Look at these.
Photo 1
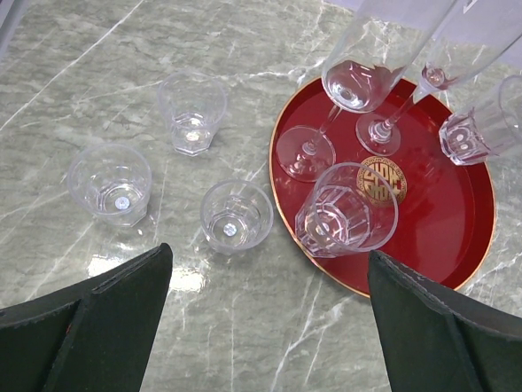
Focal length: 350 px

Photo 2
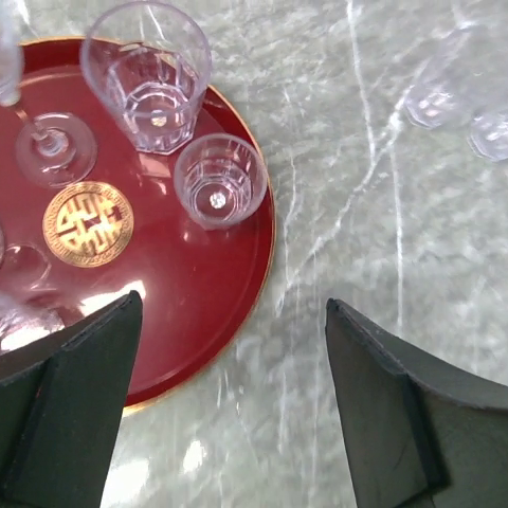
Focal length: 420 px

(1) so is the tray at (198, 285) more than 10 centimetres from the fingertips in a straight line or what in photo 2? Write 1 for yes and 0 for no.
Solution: 1
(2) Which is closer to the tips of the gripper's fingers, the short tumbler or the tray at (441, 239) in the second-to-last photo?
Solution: the short tumbler
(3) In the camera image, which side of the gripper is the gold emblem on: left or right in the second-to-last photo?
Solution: right
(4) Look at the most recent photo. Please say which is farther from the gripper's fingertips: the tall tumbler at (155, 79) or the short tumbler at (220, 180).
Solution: the tall tumbler
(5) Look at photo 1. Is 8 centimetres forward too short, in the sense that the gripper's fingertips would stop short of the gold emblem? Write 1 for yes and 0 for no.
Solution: 1
